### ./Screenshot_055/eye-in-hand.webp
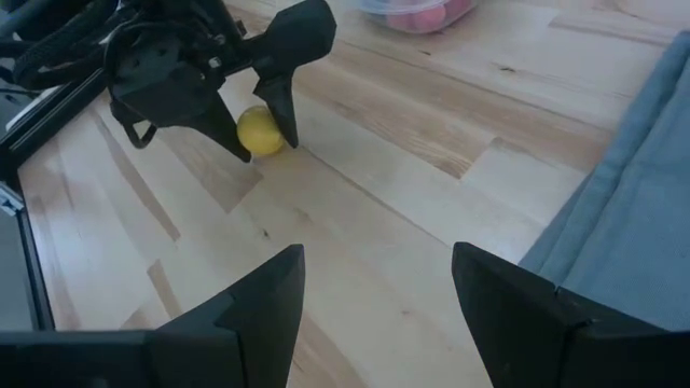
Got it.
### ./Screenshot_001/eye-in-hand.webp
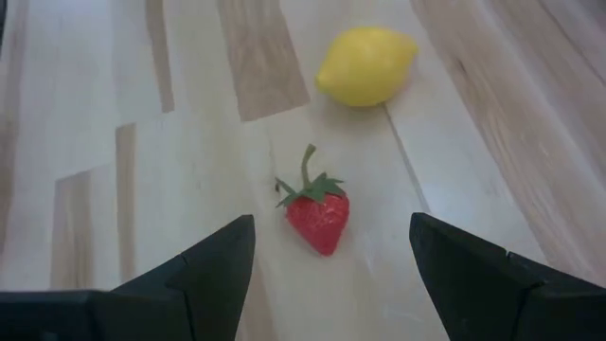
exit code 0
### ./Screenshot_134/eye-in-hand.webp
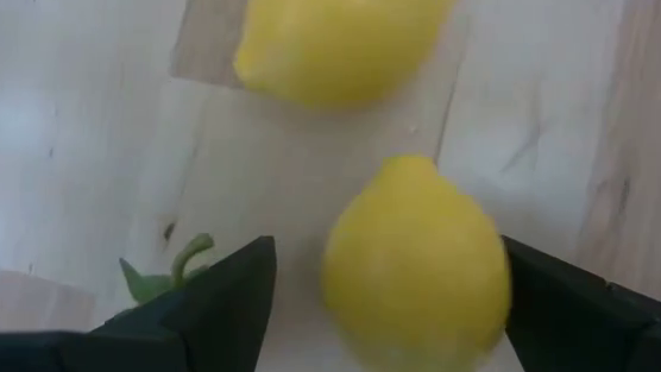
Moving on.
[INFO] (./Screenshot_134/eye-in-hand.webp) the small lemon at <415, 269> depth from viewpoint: 8.1 centimeters
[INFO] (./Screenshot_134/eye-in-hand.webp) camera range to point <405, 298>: 8.1 centimeters
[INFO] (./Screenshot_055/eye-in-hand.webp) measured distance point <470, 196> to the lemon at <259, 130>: 17.8 centimeters
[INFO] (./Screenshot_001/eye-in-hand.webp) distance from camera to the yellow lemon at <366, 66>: 16.1 centimeters
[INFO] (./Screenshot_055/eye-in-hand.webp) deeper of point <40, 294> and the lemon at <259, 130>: Point <40, 294>
